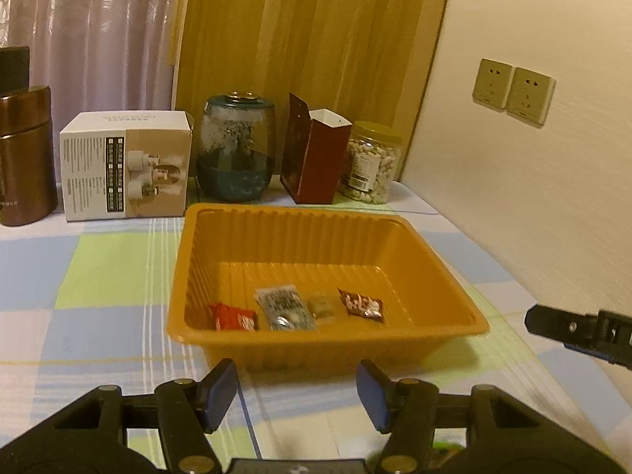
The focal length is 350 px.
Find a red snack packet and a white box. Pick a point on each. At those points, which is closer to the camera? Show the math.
Red snack packet: pixel (234, 316), depth ≈ 29.7 cm
White box: pixel (127, 165), depth ≈ 39.7 cm
Comparison: 29.7 < 39.7
Answer: red snack packet
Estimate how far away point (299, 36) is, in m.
0.494
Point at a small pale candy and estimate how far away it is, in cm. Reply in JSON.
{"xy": [322, 308], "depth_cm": 34.7}
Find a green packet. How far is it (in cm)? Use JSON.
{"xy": [444, 445], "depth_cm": 21.3}
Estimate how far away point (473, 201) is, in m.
0.569
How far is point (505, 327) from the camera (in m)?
0.385
